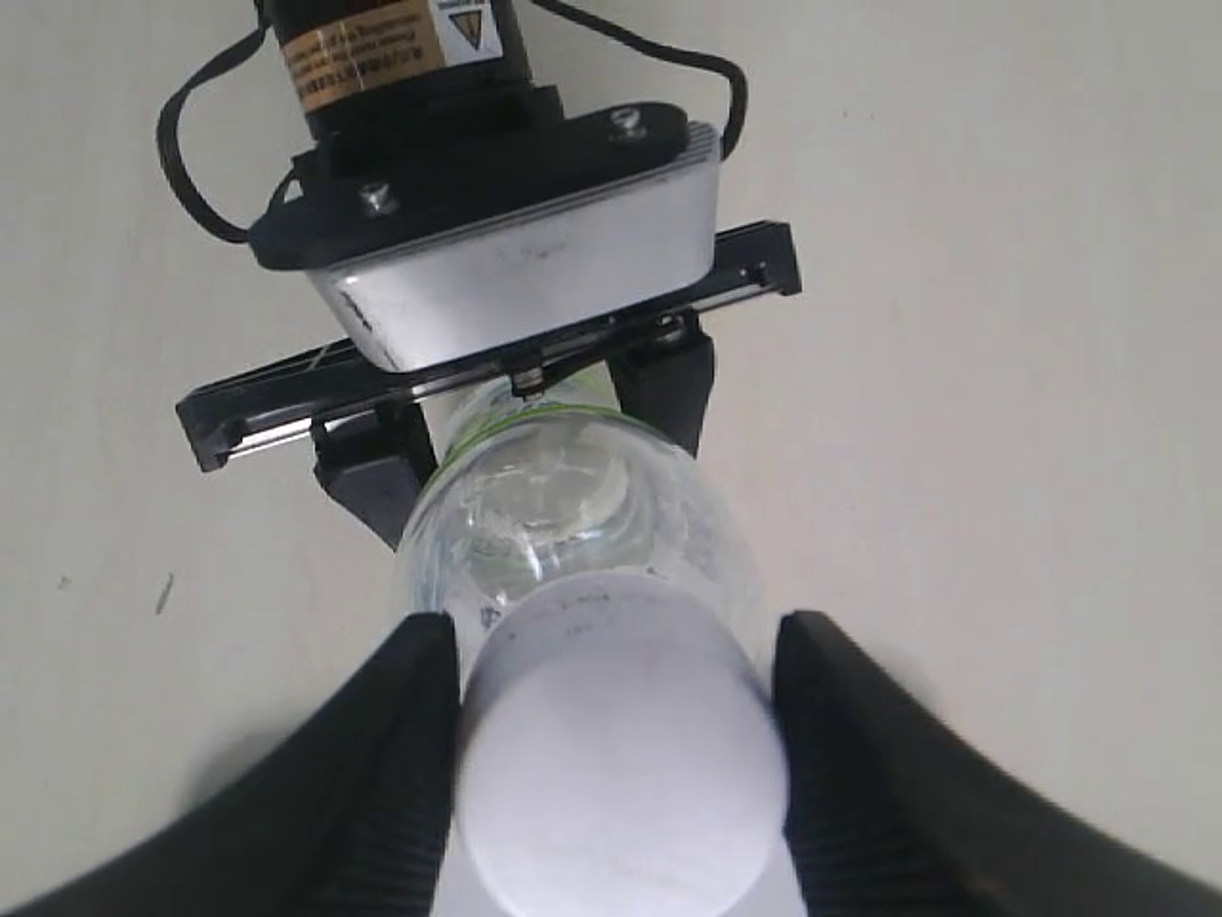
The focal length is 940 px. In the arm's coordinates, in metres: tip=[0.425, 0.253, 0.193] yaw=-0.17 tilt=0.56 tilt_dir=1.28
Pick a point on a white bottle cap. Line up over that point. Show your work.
White bottle cap: at (619, 755)
Spot straight below the gripper: (620, 686)
Gap right in the image ≈ -0.002 m
Gap up in the image ≈ -0.005 m
Image right, in the arm's axes = (cos(yaw), sin(yaw)) = (cos(-0.17), sin(-0.17)) = (0.986, -0.169)
Image up, in the arm's axes = (-sin(yaw), cos(yaw)) = (0.169, 0.986)
Move = gap right · image right + gap up · image up = -0.002 · (0.986, -0.169) + (-0.005) · (0.169, 0.986) = (-0.003, -0.005) m
Target = tip + move = (0.425, 0.253) + (-0.003, -0.005) = (0.422, 0.248) m
Distance to move = √((-0.003)² + (-0.005)²) = 0.006 m
Lined up to begin with (within 0.02 m)? 0.006 < 0.02, so yes
